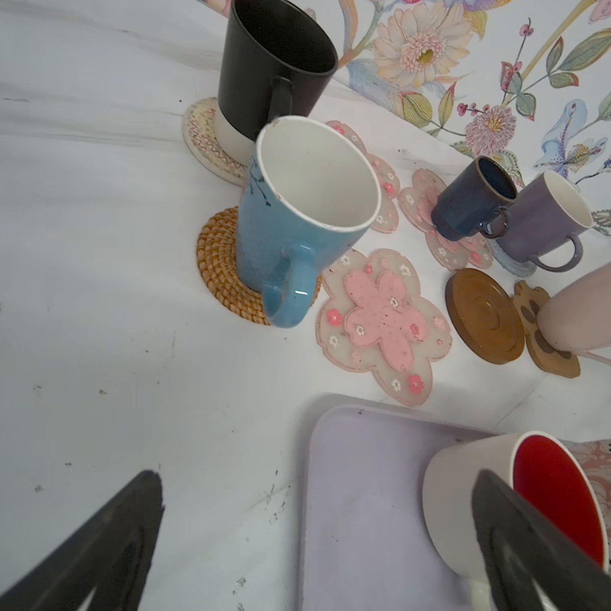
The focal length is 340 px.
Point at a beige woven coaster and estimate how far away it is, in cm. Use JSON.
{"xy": [215, 243], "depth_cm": 27.4}
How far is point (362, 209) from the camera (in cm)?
22.3
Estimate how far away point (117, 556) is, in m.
0.07
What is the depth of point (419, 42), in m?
0.49
